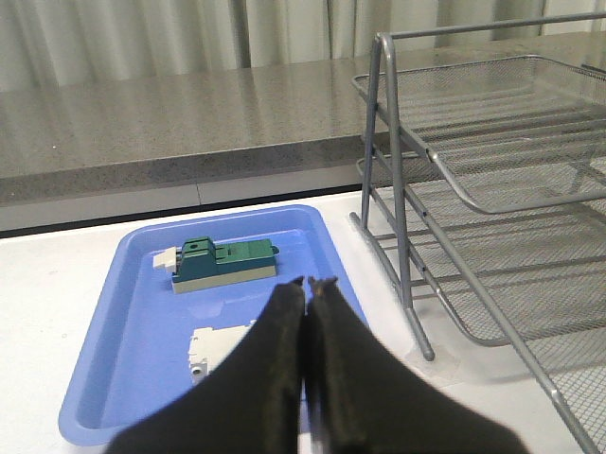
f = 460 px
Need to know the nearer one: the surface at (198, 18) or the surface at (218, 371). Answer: the surface at (218, 371)
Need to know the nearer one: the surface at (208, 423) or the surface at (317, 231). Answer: the surface at (208, 423)
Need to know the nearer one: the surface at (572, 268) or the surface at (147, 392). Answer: the surface at (147, 392)
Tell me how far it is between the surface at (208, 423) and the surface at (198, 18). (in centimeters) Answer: ~119.6 cm
